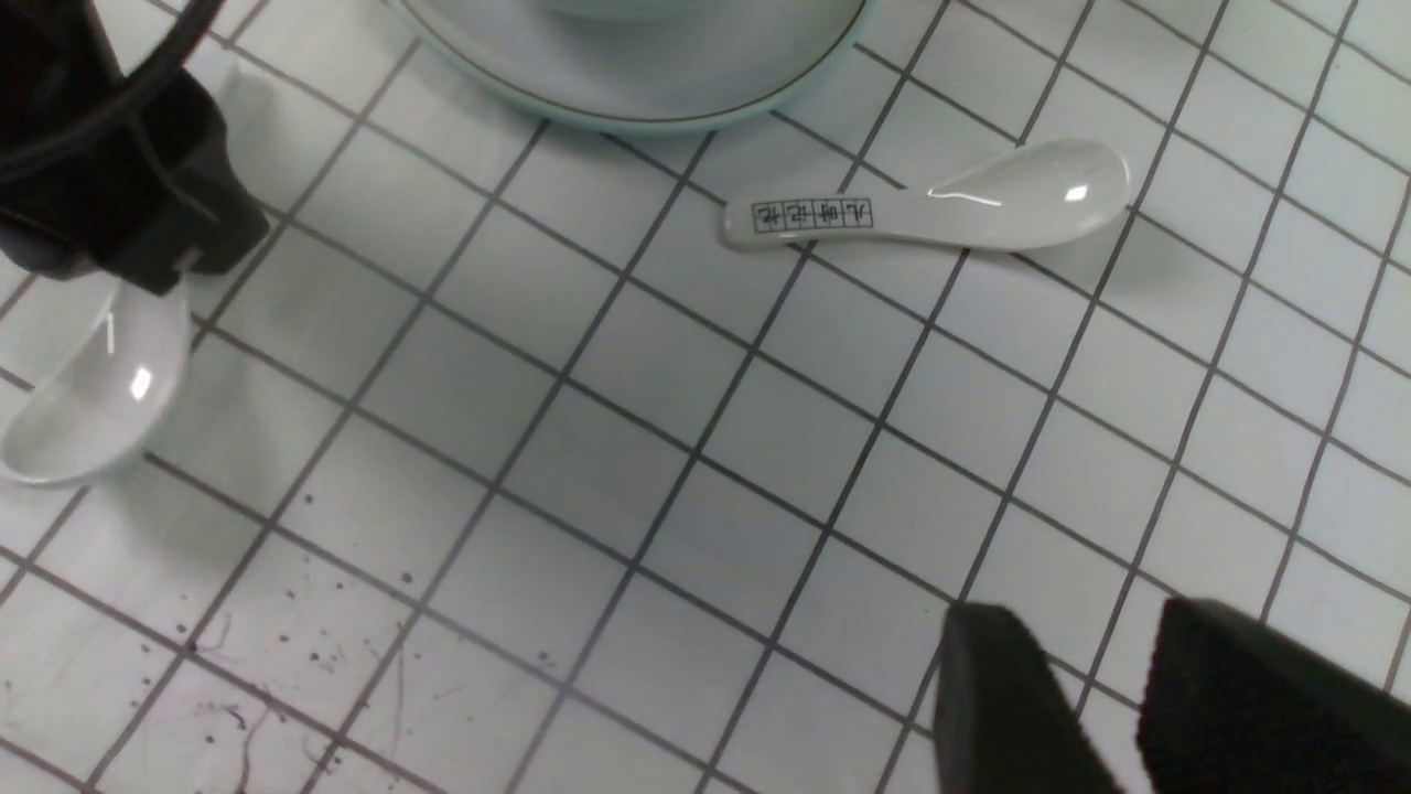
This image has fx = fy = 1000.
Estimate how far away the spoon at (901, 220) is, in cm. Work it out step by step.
True size ~ 12.3 cm
Edges: (761, 246), (1128, 179)
Size in the image = sqrt((1128 - 761)**2 + (246 - 179)**2) = 373 px
Distance from the camera = focal length * true size / size in the image = 1000 * 12.3 / 373 = 33.0 cm
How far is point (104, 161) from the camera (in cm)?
21.2
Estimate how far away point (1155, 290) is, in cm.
36.0
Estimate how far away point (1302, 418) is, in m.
0.36
